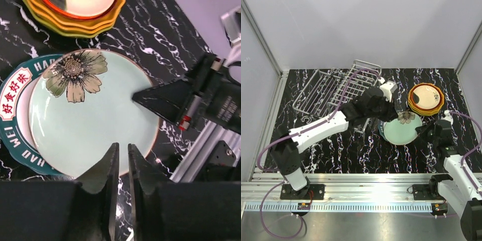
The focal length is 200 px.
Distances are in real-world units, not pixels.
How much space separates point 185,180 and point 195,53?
0.33 m

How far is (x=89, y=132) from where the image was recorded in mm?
309

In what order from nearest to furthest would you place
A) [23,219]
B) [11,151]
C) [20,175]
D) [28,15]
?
[23,219] < [11,151] < [20,175] < [28,15]

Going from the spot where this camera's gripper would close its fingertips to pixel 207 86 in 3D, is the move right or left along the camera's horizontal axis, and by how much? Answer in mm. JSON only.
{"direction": "right", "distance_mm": 103}

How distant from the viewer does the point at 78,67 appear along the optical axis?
0.30 meters

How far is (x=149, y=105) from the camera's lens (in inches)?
11.36

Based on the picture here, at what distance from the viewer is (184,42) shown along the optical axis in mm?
497

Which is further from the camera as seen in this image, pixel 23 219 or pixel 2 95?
pixel 2 95

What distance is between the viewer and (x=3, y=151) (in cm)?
30.7

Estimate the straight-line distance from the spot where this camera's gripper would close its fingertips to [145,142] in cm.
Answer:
16.2

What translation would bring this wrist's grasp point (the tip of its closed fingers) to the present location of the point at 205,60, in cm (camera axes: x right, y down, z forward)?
(9.7, -9.1, 7.9)

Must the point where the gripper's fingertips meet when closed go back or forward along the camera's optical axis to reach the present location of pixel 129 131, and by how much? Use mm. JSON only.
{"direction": "forward", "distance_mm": 163}

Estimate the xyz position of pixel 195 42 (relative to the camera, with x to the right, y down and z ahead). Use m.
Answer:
(0.200, -0.208, 0.514)

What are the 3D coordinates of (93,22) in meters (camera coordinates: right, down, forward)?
(-0.048, -0.175, 0.350)

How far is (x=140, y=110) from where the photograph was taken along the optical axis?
1.003ft

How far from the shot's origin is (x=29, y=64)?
1.031ft

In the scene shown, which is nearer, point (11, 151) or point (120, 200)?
point (11, 151)

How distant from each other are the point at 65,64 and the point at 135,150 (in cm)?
21.7

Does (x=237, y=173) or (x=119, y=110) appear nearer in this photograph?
(x=119, y=110)

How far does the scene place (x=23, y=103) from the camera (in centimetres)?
30.9

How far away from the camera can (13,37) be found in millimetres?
337

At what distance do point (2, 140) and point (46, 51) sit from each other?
17.4 centimetres

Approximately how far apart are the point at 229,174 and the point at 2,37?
0.49 meters

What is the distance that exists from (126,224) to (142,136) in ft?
0.60

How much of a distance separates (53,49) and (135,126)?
8.17 inches

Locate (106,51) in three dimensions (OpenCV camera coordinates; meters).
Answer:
(-0.021, -0.101, 0.288)

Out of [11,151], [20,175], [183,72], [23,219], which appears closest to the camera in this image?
[23,219]
